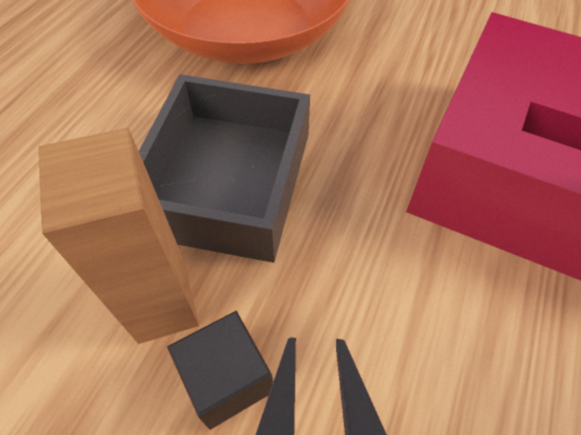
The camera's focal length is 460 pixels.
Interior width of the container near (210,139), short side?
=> around 8 centimeters
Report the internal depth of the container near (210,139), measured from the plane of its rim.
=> around 3 centimeters
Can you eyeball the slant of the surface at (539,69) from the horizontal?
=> around 0 degrees
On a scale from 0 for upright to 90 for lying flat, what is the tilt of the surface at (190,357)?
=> around 90 degrees
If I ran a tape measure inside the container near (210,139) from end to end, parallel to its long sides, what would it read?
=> around 10 centimeters
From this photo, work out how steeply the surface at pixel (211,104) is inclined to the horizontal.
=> around 90 degrees
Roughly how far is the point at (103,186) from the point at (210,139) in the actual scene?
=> around 17 centimeters
